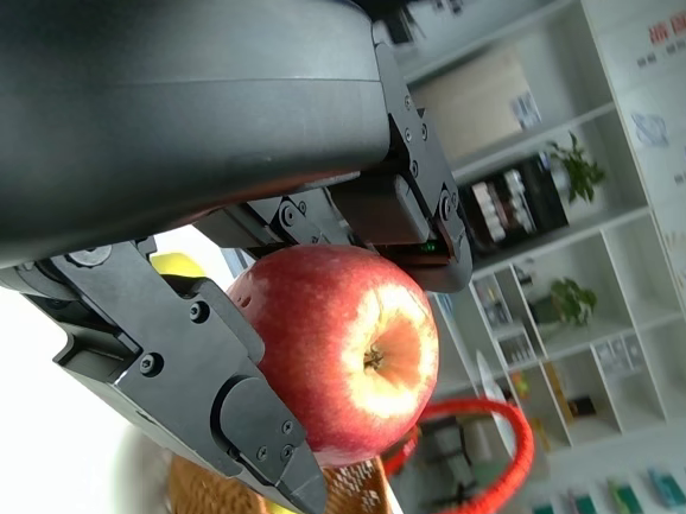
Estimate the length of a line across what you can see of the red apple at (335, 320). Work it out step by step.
True size ≈ 6.7 cm
Edge pixels: (290, 248), (405, 432)
Size in pixels = √((405 - 290)² + (432 - 248)²) = 217 px
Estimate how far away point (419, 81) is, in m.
3.24
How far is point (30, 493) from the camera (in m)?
0.23
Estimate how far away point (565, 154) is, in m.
3.33
